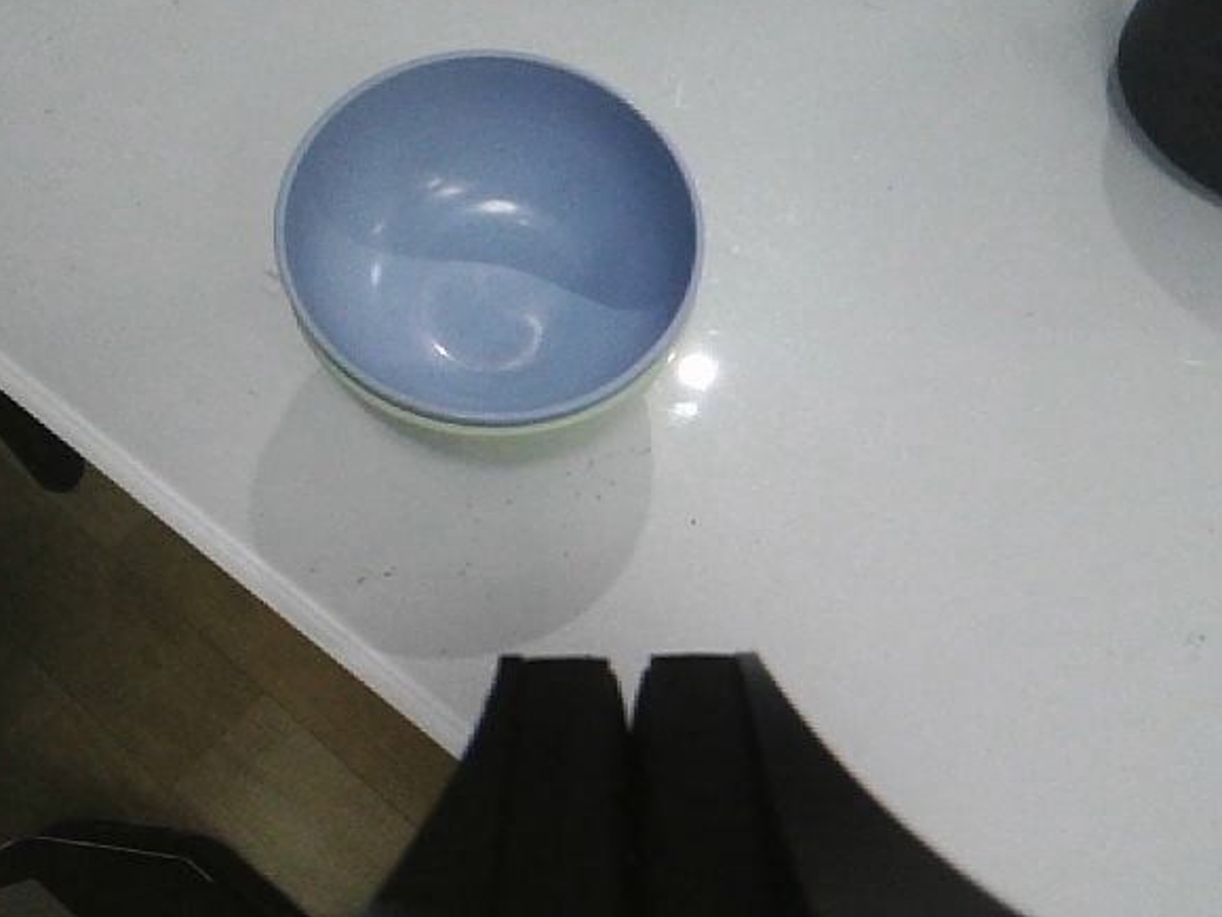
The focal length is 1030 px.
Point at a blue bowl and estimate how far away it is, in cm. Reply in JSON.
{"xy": [487, 230], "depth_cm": 39.0}
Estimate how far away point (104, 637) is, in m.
1.08
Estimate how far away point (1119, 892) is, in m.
0.32
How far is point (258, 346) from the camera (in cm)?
39.0
